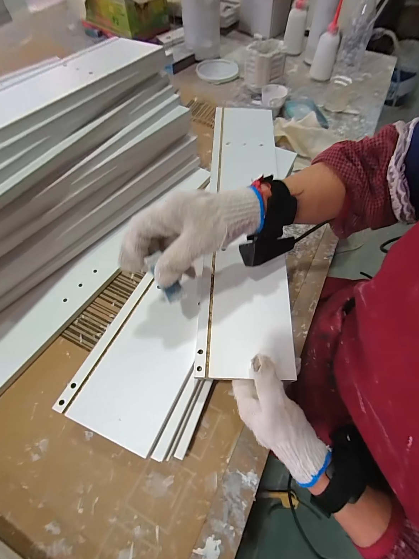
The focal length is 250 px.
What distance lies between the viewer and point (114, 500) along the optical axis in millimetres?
271

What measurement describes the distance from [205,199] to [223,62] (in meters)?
0.828

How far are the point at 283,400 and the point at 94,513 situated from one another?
254 millimetres

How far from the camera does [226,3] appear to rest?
3.282 feet

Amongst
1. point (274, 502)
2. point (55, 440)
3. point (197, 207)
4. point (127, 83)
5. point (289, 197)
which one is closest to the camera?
point (197, 207)

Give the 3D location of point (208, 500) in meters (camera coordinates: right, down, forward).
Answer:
(-0.001, 0.264, 0.267)

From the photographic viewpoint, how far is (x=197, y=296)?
33.9 centimetres

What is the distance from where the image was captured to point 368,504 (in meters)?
0.205

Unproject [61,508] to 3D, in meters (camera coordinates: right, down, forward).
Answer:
(-0.170, 0.265, 0.272)

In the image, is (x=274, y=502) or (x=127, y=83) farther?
(x=274, y=502)

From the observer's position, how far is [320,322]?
0.338 m

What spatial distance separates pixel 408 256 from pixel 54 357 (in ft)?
1.438

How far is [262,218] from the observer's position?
0.855 ft

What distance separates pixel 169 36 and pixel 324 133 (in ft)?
2.288

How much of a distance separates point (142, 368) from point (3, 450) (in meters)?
0.199

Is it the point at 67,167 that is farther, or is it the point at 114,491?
the point at 67,167

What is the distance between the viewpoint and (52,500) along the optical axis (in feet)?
0.909

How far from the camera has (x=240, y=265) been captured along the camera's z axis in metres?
0.348

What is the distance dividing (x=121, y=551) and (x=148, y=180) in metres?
0.526

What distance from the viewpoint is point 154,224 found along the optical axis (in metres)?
0.237

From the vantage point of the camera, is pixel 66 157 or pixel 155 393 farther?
pixel 66 157

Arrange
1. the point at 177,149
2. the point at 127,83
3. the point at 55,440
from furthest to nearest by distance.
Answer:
the point at 177,149
the point at 127,83
the point at 55,440

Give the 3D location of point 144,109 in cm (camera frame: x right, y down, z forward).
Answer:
(-10.2, -27.2, 44.3)
